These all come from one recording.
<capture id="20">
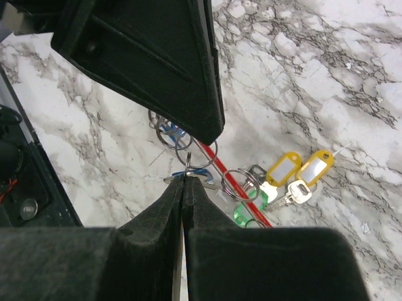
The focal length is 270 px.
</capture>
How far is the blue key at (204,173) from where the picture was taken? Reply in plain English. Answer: The camera is 33.5 cm from the blue key at (204,173).
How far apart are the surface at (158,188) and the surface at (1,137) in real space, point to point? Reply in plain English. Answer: Roughly 28.8 cm in a straight line.
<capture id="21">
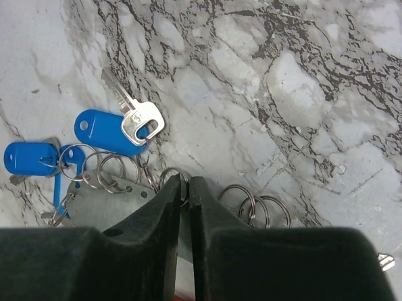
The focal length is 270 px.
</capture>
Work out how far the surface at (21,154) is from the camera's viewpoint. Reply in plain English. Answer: Estimated at 17.6 cm.
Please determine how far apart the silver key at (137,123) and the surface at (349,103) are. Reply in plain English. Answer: Approximately 11.2 cm.
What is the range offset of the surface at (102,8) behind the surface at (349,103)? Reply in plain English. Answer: About 2.6 cm.
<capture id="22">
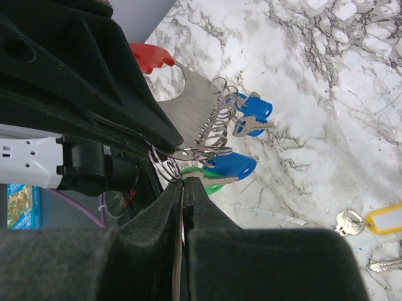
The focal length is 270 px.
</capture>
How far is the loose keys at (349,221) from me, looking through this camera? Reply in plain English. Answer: It's roughly 27.2 cm from the lens.
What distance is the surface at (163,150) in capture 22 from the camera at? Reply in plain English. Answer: Roughly 13.9 cm from the viewpoint.
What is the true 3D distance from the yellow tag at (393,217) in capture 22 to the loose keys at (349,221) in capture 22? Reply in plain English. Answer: Looks like 3.9 cm.
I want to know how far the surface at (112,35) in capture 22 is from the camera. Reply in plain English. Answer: Approximately 14.5 cm.
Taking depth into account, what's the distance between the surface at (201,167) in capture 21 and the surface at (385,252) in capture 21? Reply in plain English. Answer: The distance is about 10.3 cm.
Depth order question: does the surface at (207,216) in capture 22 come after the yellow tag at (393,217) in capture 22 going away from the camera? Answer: No
